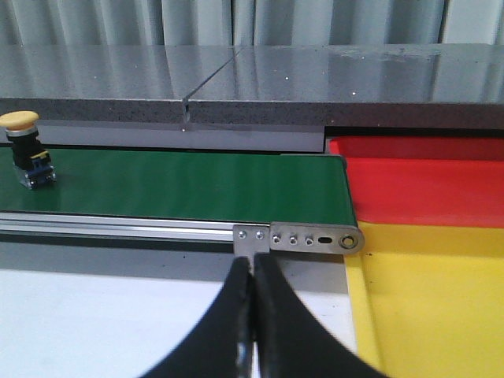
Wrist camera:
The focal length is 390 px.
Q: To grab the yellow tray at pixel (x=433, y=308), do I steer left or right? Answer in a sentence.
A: Compared with the jaws, the yellow tray at pixel (x=433, y=308) is off to the right.
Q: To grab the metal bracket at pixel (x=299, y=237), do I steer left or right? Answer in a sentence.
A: Compared with the jaws, the metal bracket at pixel (x=299, y=237) is off to the right.
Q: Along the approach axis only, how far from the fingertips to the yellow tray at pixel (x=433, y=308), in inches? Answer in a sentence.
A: Along the tool axis, the yellow tray at pixel (x=433, y=308) sits beyond the tool tip by 7 in.
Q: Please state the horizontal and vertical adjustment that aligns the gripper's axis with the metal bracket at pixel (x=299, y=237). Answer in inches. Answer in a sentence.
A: To line the gripper up with the metal bracket at pixel (x=299, y=237) in its own frame, it should move 2 in to the right and 4 in down.
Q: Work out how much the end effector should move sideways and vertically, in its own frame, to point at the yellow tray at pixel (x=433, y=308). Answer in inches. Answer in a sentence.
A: The in-plane displacement from the gripper axis to the yellow tray at pixel (x=433, y=308) amounts to 6 in to the right and 6 in down.
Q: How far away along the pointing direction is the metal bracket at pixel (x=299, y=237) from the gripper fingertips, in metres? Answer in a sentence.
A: Ignoring sideways offset, the metal bracket at pixel (x=299, y=237) is ahead of the fingertips along the gripper's axis by 0.20 m.
